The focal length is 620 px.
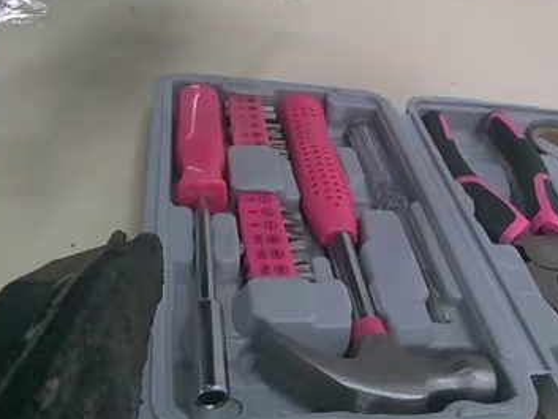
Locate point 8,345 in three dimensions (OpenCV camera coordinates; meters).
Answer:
(-0.026, 0.013, 0.064)

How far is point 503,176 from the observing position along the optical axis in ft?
0.973

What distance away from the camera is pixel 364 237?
242mm

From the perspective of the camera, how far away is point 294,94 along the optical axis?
312mm

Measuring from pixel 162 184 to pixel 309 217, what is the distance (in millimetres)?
58

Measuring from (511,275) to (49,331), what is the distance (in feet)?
0.657

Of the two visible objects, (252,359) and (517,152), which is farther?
(517,152)

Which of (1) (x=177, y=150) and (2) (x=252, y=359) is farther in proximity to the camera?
(1) (x=177, y=150)

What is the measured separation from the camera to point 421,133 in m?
0.303

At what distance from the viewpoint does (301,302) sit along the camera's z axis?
207mm

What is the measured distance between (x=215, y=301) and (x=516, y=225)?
129 mm

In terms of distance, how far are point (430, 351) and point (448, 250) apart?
1.83 inches

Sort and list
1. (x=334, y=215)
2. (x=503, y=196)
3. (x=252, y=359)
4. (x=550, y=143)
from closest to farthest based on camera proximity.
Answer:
(x=252, y=359)
(x=334, y=215)
(x=503, y=196)
(x=550, y=143)

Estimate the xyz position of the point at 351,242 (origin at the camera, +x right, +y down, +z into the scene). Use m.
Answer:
(0.028, 0.013, 0.238)

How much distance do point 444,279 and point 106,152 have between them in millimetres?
154

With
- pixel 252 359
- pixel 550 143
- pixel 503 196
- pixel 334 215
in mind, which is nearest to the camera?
pixel 252 359

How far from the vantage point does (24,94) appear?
305mm

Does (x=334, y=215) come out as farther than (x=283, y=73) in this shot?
No

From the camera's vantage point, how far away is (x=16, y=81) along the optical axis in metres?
0.313

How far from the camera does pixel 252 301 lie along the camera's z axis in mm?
205

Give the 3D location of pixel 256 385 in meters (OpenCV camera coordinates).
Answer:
(-0.006, 0.052, 0.190)

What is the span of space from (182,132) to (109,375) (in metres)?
0.202

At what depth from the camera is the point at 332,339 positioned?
20.2 cm
